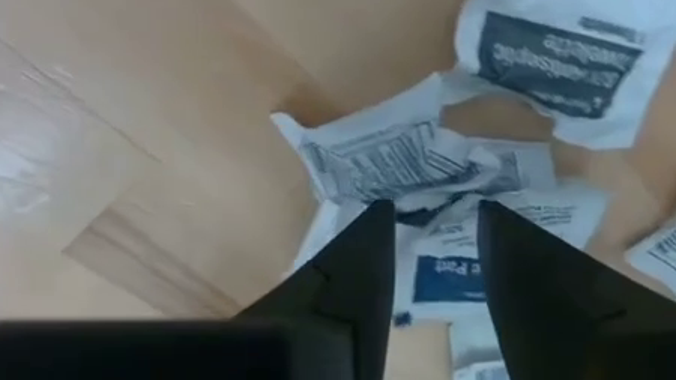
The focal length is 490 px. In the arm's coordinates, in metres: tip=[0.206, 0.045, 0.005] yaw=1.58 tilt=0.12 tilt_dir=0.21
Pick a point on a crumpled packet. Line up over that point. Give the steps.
Crumpled packet: pixel (406, 156)
Where the gripper would land: (436, 211)
Error right in the image ≈ -0.007 m
Error up in the image ≈ 0.015 m
Image right, in the arm's axes = (cos(yaw), sin(yaw)) = (cos(1.58), sin(1.58)) = (-0.009, 1.000)
Image up, in the arm's axes = (-sin(yaw), cos(yaw)) = (-1.000, -0.009)
Move = error right × image right + error up × image up = -0.007 × (-0.009, 1.000) + 0.015 × (-1.000, -0.009) = (-0.015, -0.007) m
New position = tip + move = (0.206, 0.045) + (-0.015, -0.007) = (0.191, 0.038) m
Length of the move = √((-0.015)² + (-0.007)²) = 0.017 m
Lined up already (within 0.02 m)? 0.017 < 0.02, so yes
